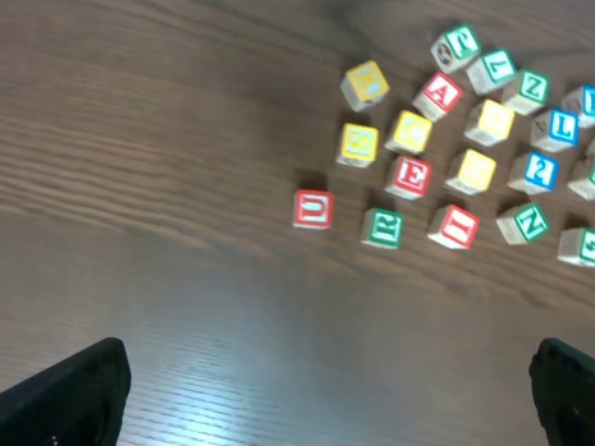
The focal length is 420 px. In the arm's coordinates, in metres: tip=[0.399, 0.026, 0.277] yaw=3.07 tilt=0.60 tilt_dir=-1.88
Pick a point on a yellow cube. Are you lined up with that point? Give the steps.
Yellow cube: pixel (407, 139)
Where the gripper would land if lowered straight down: (273, 293)
Gap right in the image ≈ 0.114 m
Gap up in the image ≈ 0.139 m
Image right, in the arm's axes = (cos(yaw), sin(yaw)) = (cos(3.07), sin(3.07)) = (-0.997, 0.072)
Image up, in the arm's axes = (-sin(yaw), cos(yaw)) = (-0.072, -0.997)
Move = gap right × image right + gap up × image up = 0.114 × (-0.997, 0.072) + 0.139 × (-0.072, -0.997) = (-0.124, -0.130) m
Goal = tip + move = (0.399, 0.026) + (-0.124, -0.130) = (0.275, -0.104) m
Distance to move = √((-0.124)² + (-0.130)²) = 0.180 m
Lined up (within 0.02 m)? 0.180 ≥ 0.02, so no
